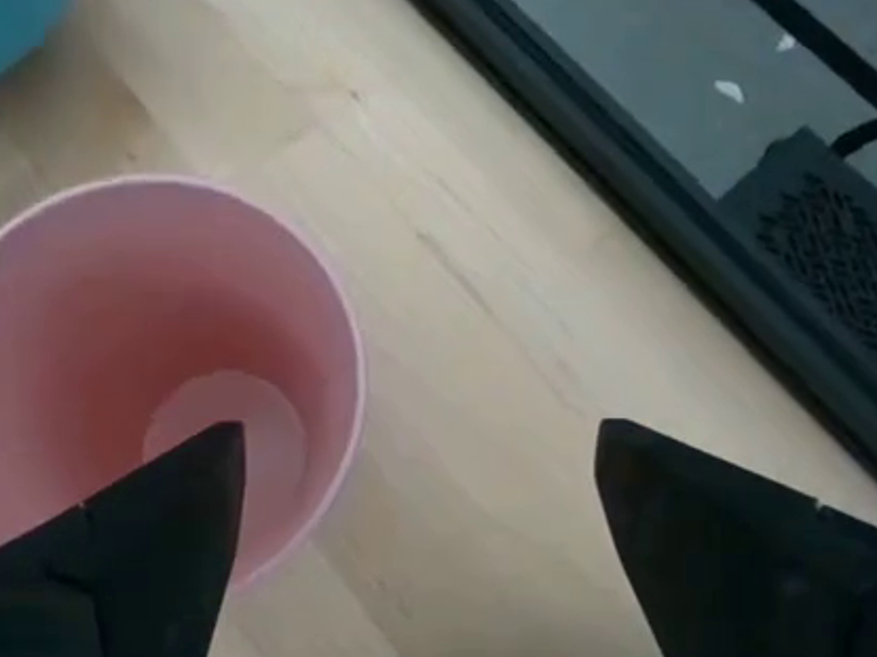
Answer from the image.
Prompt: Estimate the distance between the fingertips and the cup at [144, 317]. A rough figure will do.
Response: Distance from the claw tips to the cup at [144, 317] is estimated at 97 millimeters.

